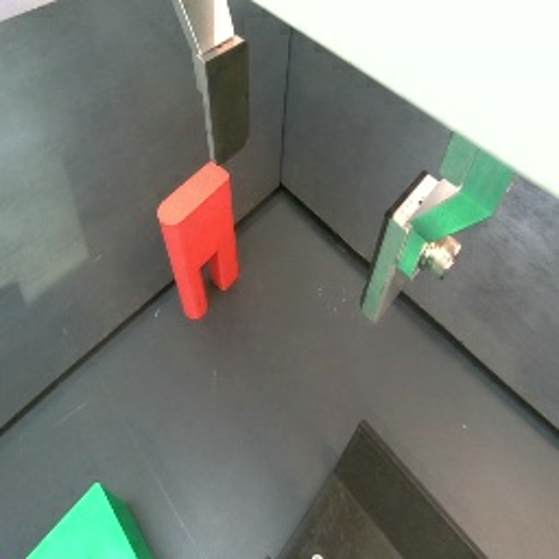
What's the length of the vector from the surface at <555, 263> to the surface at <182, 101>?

35.4cm

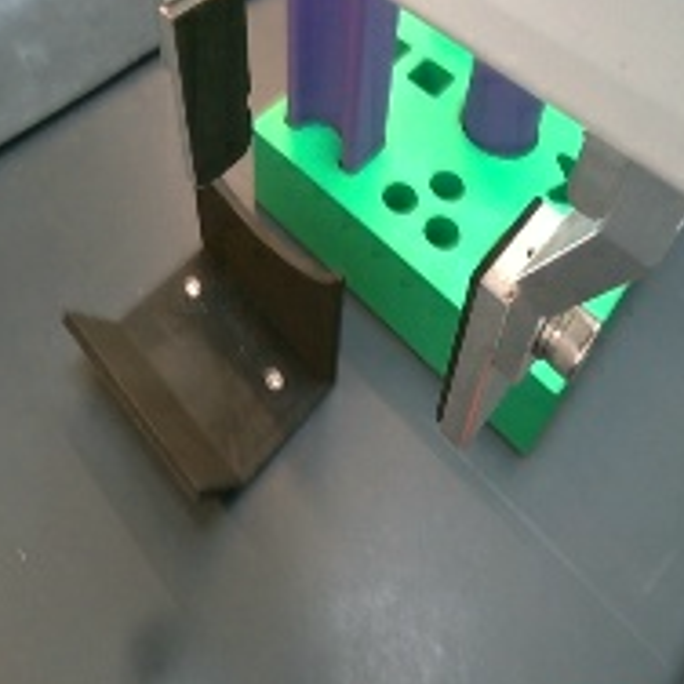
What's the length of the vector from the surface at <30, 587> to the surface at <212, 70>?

23.1cm

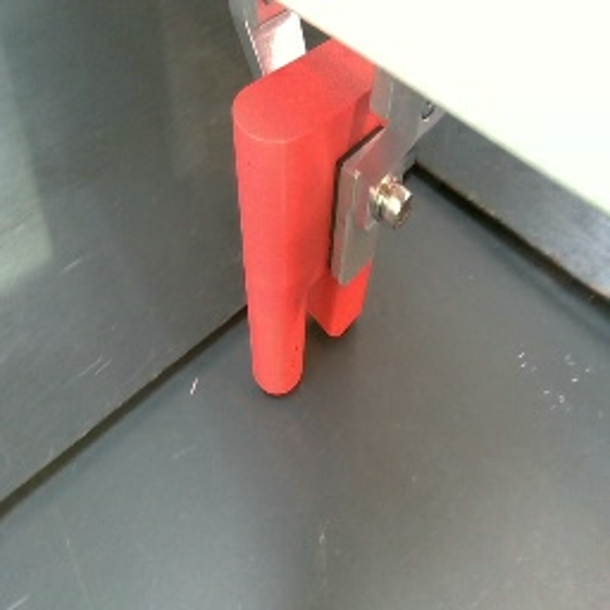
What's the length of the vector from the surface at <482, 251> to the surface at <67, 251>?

22.2cm

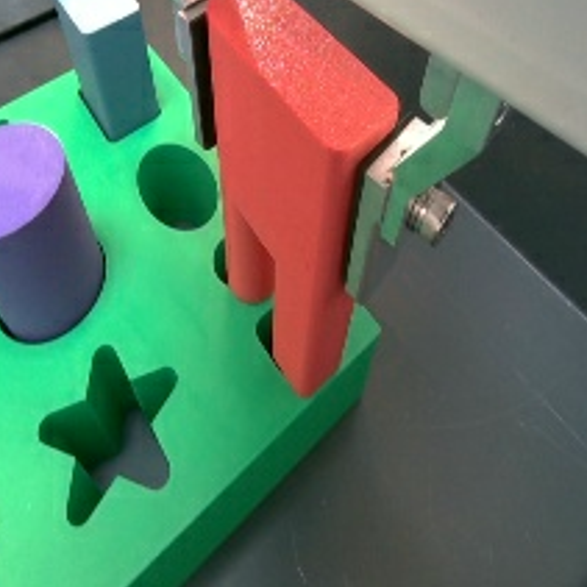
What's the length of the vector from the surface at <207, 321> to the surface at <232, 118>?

7.9cm

